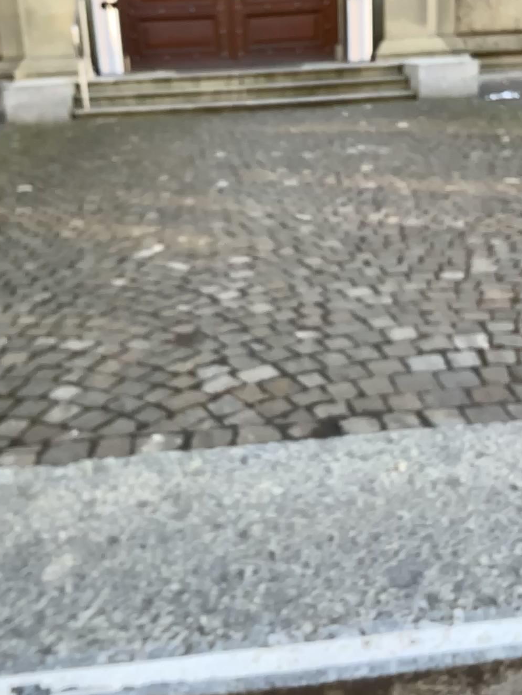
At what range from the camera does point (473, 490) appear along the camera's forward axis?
1620 mm

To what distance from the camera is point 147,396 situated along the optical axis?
2123mm

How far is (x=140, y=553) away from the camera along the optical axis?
1490 millimetres

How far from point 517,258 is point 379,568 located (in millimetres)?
1957

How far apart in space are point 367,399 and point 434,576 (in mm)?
701

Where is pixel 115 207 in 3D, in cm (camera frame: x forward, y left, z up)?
(436, 75, 72)

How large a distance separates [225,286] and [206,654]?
1856 mm

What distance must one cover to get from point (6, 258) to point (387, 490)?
243 centimetres

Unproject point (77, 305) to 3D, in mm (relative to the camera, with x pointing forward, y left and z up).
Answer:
(2881, 624, 143)

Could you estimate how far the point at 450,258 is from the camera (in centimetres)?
314

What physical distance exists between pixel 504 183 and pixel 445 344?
2.34m

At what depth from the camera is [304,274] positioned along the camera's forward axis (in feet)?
10.0

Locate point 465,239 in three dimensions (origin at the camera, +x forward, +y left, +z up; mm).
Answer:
(3399, -830, 440)

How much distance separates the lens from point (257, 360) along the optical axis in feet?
7.54

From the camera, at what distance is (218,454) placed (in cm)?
182

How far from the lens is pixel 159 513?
161cm

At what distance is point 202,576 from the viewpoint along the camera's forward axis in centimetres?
142
